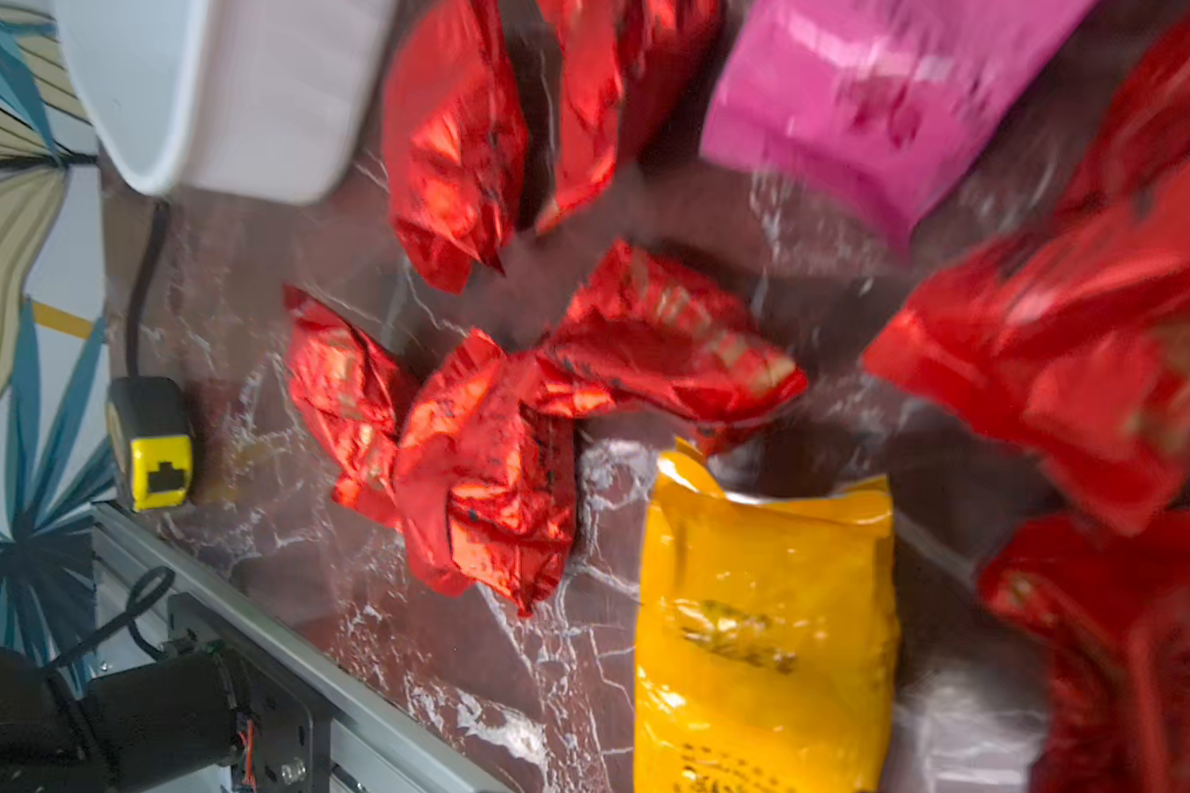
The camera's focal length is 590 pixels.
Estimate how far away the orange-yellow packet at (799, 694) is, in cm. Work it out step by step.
Actual size ~ 5.4 cm
Edges: (635, 680), (892, 703)
Size in pixels = sqrt((892 - 635)**2 + (703 - 680)**2) = 258 px
Distance from the camera = focal length * actual size / size in pixels = 590 * 5.4 / 258 = 12.3 cm
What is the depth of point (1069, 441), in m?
0.097
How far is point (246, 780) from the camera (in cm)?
35.2
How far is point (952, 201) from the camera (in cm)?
13.3
